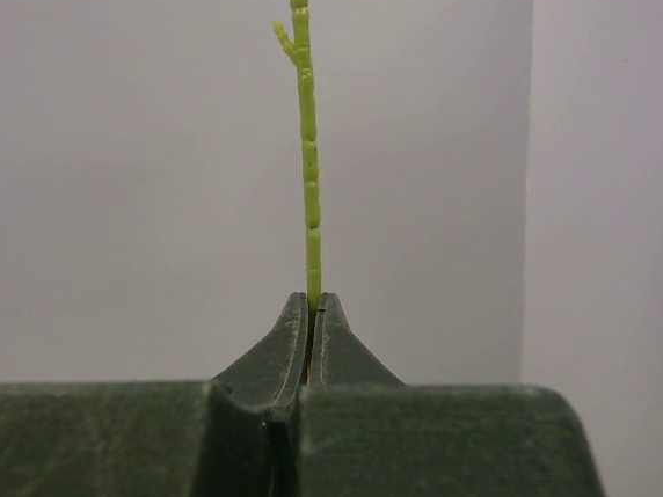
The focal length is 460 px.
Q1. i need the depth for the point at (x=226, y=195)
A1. ~0.444 m

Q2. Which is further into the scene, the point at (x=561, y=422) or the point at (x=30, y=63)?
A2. The point at (x=30, y=63)

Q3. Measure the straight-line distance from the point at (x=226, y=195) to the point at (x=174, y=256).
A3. ~0.077 m

